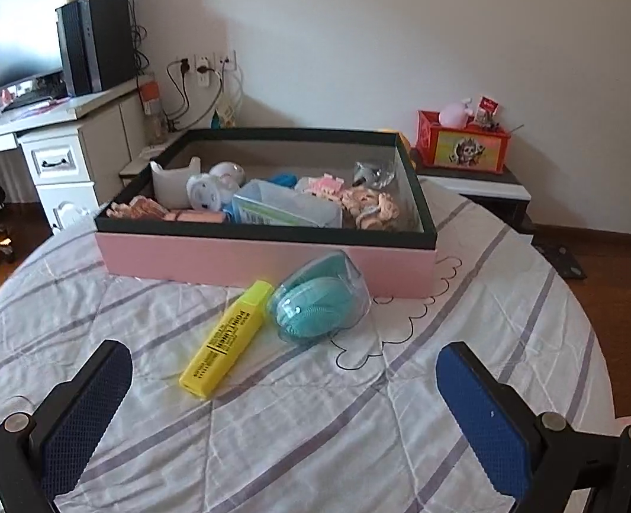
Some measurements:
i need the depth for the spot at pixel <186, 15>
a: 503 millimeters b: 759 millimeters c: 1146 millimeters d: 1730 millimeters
c
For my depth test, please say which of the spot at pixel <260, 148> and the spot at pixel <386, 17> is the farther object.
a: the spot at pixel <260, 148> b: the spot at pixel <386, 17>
b
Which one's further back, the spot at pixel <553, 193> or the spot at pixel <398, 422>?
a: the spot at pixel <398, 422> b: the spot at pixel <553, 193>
b
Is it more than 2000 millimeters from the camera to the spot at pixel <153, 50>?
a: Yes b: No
b
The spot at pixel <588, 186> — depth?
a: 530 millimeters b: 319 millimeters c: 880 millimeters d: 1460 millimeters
d
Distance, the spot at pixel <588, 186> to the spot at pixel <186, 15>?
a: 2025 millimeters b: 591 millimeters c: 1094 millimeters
a
